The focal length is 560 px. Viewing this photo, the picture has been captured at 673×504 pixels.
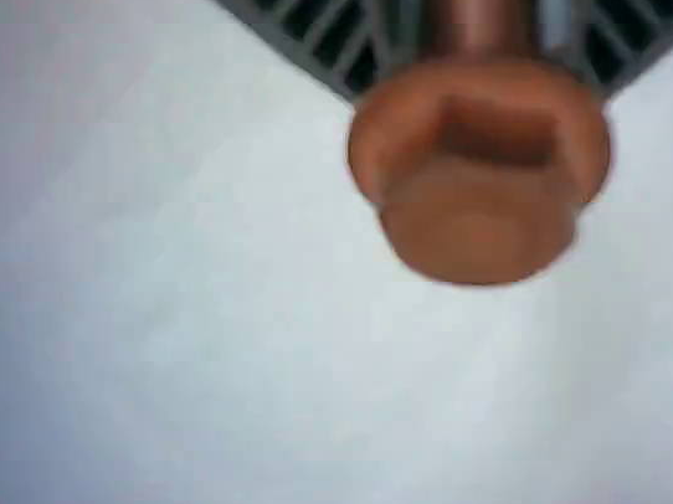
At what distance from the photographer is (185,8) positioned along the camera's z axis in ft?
0.447

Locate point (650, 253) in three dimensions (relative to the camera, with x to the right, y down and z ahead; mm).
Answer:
(92, 0, 170)

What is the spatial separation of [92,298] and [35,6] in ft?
0.299

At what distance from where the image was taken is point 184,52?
142 mm

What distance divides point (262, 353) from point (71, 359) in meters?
0.070

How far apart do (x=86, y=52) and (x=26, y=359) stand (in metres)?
0.118

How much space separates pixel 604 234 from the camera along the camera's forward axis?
0.167 m

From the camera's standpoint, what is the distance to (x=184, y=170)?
0.525 ft

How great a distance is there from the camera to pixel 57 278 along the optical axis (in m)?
0.182

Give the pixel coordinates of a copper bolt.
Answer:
(481, 175)

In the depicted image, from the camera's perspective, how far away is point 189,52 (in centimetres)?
14.2

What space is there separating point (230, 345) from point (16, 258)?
74 mm

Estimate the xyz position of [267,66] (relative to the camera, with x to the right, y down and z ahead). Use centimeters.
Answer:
(-1.8, -4.8, 14.3)

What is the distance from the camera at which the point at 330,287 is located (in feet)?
0.594

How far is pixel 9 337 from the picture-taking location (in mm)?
197
